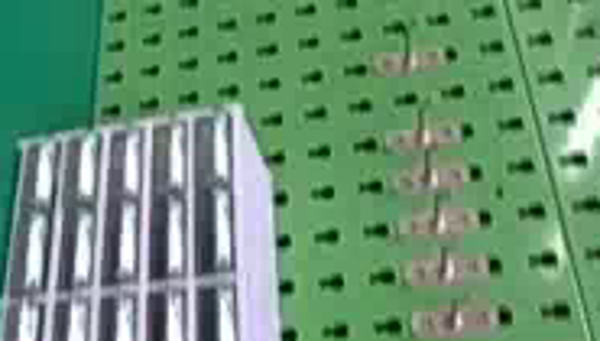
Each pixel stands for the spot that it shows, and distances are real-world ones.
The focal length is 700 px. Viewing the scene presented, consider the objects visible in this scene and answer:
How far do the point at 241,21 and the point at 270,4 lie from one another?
0.136ft

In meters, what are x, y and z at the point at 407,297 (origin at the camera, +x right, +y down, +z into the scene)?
(0.100, 0.122, 0.686)

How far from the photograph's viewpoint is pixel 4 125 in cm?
64.0

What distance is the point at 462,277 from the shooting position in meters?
0.687

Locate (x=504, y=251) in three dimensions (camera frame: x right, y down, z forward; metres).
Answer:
(0.192, 0.078, 0.692)

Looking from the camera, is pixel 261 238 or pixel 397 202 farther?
pixel 397 202

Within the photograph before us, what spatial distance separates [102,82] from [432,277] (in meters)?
0.471

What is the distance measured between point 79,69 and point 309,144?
0.295 metres

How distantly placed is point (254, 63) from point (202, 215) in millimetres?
307

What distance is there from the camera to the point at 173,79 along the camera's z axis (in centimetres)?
85.3

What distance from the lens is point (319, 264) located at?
71.5cm

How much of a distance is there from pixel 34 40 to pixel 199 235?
30.9 cm

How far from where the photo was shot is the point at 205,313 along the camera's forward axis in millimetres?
553

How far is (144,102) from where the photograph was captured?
845 mm

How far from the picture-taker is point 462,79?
78.7 centimetres

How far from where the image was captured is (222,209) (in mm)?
579

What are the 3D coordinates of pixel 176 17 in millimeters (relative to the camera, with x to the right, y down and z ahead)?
(-161, -197, 899)

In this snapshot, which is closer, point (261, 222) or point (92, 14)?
point (261, 222)

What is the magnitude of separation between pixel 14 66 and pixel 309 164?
324 mm

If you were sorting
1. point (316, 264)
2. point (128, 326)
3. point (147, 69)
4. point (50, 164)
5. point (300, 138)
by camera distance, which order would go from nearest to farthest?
point (128, 326) < point (50, 164) < point (316, 264) < point (300, 138) < point (147, 69)

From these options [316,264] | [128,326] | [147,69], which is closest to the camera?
[128,326]

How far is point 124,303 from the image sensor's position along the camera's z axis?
0.559 m

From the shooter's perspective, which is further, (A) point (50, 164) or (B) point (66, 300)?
(A) point (50, 164)
